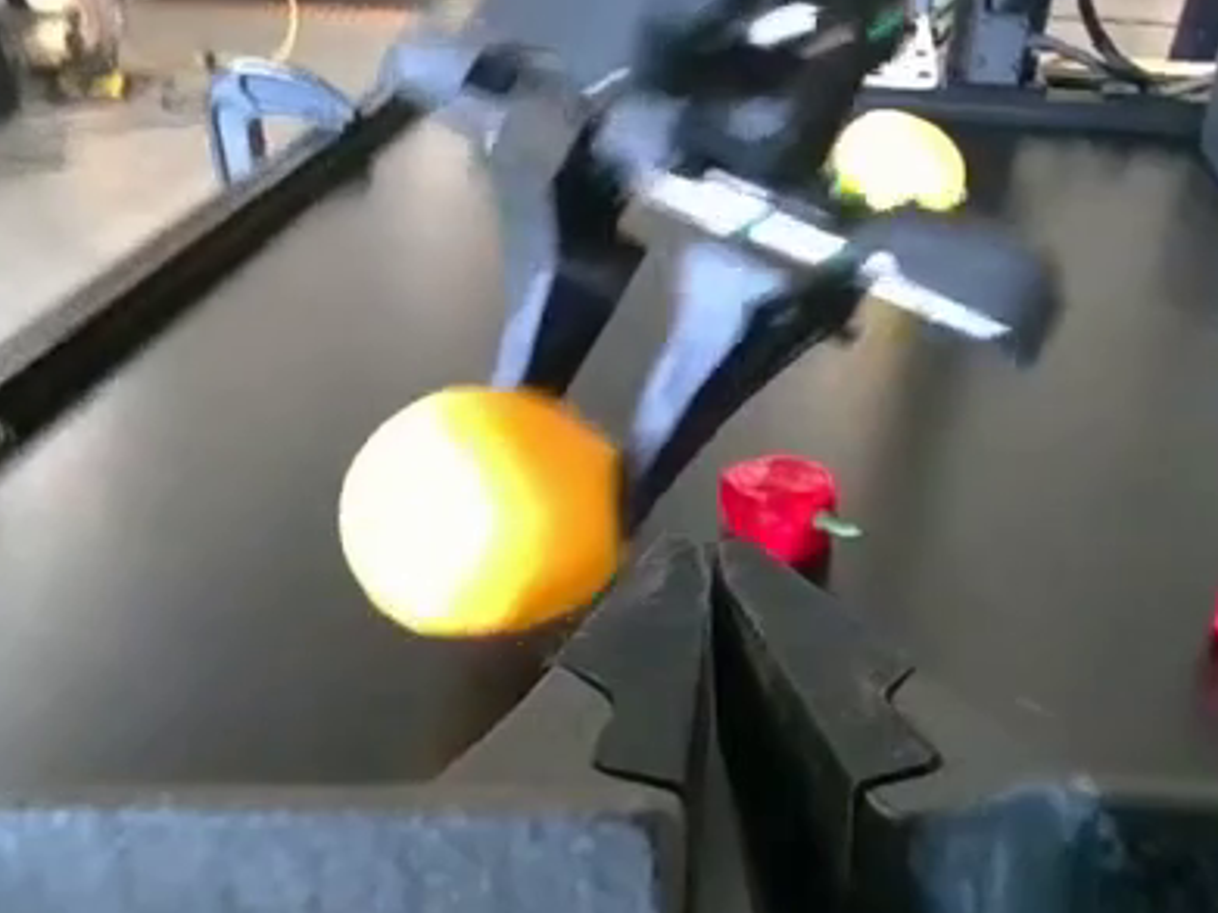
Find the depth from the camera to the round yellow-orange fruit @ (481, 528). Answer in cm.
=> about 21.8cm
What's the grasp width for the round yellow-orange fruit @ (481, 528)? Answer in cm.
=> about 6.3cm
